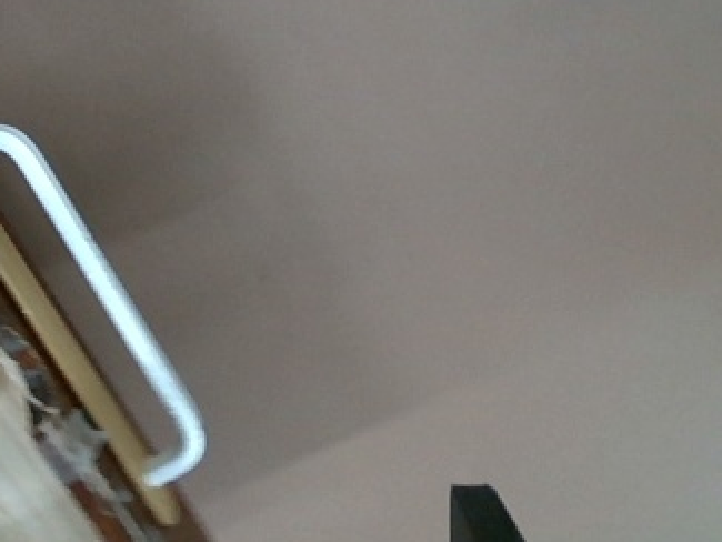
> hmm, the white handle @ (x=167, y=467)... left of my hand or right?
left
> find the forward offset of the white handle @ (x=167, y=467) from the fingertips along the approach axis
0.188 m
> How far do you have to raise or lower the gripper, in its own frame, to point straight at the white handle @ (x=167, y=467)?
0.077 m down
